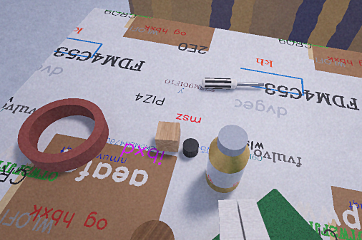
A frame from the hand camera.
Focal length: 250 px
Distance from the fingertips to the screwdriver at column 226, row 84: 29.5 cm.
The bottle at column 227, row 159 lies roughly 12.5 cm from the fingertips.
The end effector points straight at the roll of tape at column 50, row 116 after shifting 23.2 cm left and 2.5 cm up.
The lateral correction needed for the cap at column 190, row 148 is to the left.
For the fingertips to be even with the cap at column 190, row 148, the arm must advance 19.6 cm.
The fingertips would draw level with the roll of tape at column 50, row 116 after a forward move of 21.7 cm.
